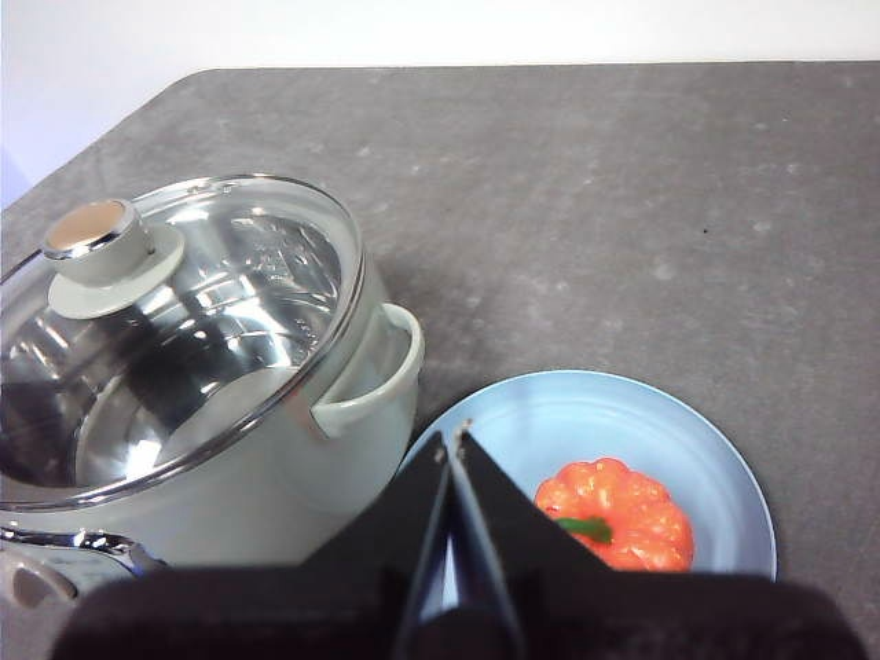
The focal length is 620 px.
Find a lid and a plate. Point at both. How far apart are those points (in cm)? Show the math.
Lid: at (169, 312), depth: about 41.2 cm
Plate: at (545, 420), depth: about 38.9 cm
Difference in the image plane: about 25.4 cm
Depth difference = 41.2 - 38.9 = 2.3 cm
Total distance = sqrt(difference in the image plane^2 + depth difference^2) = sqrt(25.4^2 + 2.3^2) = 25.5 cm
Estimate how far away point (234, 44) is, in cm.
90.2
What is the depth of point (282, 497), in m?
0.29
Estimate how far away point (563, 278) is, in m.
0.48
